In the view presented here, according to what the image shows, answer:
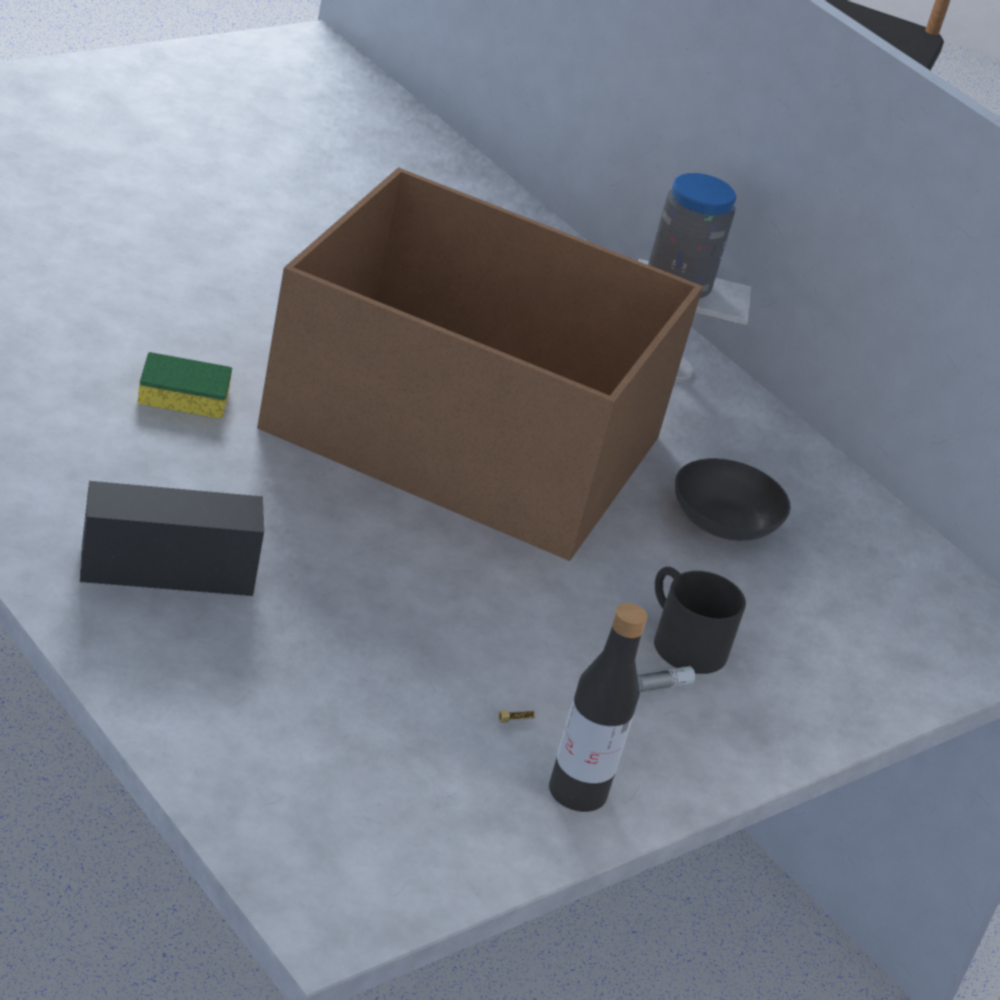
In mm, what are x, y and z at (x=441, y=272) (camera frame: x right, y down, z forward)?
(-72, -279, 2781)

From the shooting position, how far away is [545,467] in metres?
2.499

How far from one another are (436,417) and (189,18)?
8.425ft

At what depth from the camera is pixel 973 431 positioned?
8.727 feet

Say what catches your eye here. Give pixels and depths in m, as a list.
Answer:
- jar (694,229): 2.750 m
- mug (697,619): 2.393 m

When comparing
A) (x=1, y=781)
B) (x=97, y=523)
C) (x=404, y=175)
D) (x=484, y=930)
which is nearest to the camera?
(x=484, y=930)

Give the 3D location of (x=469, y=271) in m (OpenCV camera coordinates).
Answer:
(-0.037, -0.278, 2.765)

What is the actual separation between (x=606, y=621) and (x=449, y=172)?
3.188 ft

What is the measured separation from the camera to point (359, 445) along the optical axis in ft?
8.485

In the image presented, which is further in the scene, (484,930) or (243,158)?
(243,158)

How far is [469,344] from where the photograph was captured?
8.065 ft

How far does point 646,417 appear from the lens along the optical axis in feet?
8.687

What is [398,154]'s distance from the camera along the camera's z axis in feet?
10.605

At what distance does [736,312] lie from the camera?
2.818m

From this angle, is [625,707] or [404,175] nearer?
[625,707]

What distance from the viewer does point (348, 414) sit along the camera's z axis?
2570 millimetres

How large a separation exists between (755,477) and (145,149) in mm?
992

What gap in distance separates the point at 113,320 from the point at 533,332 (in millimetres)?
510
